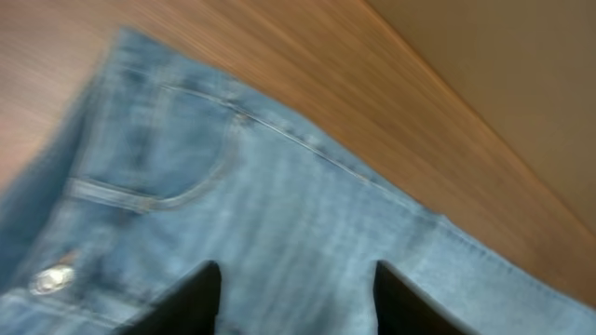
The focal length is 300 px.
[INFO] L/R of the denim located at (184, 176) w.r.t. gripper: left
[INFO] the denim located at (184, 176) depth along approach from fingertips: 6.0 inches
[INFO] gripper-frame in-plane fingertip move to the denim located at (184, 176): 3.7 inches left, 1.8 inches down
